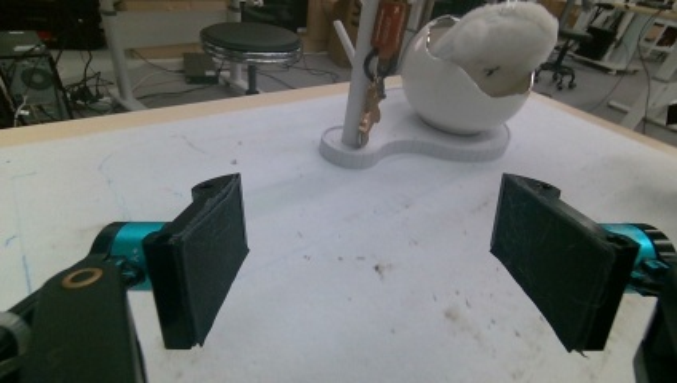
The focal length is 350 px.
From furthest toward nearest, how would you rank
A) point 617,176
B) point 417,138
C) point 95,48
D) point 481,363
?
1. point 95,48
2. point 617,176
3. point 417,138
4. point 481,363

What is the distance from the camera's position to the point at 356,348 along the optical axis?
0.177 metres

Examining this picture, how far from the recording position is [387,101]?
0.429 meters

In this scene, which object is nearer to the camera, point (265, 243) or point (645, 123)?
point (265, 243)

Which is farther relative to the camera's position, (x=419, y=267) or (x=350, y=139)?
(x=350, y=139)

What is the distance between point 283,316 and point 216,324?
0.112 ft

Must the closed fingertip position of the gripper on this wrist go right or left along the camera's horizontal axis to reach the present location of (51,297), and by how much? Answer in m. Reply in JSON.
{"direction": "left", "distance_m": 0.057}

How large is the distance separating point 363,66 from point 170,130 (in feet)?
0.613

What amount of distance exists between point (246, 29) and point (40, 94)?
2.554 feet

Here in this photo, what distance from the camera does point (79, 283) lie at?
0.060 metres

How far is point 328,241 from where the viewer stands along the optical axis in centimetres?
23.6

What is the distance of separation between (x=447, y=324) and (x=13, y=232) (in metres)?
0.260

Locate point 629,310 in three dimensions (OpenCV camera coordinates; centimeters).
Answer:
(19.1, 7.8, 22.6)

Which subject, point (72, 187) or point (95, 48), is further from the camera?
point (95, 48)

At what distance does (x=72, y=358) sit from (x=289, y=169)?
0.839ft

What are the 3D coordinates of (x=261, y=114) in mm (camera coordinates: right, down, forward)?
(-84, -84, 376)

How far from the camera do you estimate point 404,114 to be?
40.2cm

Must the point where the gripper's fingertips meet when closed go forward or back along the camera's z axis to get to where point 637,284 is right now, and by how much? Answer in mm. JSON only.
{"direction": "back", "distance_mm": 41}

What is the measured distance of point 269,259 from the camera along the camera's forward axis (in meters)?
0.216

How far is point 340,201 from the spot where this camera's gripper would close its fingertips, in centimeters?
16.0

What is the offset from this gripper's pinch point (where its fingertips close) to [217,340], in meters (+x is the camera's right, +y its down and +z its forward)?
(-0.069, 0.066, 0.056)

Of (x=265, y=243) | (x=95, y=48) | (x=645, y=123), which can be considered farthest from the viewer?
(x=645, y=123)

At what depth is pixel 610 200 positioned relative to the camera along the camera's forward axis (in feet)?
1.110

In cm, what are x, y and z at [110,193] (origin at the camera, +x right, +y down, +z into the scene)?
(-16.0, 0.2, 24.2)

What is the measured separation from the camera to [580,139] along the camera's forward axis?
0.459 meters

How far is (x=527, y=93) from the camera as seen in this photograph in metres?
0.339

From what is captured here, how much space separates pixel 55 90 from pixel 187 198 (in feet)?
4.539
